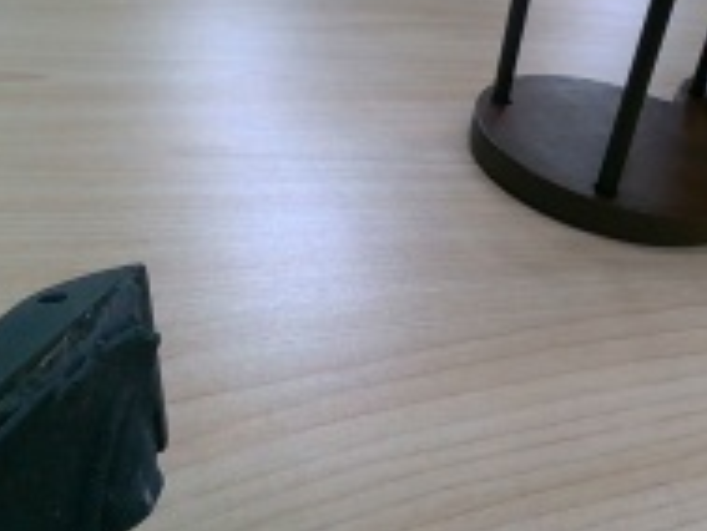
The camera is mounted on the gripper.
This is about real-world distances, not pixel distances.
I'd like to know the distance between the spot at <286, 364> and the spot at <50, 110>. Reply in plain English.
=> Around 13.6 cm, point to point.
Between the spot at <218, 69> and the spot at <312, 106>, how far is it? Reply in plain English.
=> Roughly 4.3 cm.
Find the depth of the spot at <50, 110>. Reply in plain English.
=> 27.2 cm from the camera.
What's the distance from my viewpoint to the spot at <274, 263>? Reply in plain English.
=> 21.8 cm, roughly.
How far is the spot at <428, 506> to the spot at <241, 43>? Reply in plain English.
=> About 23.7 cm.
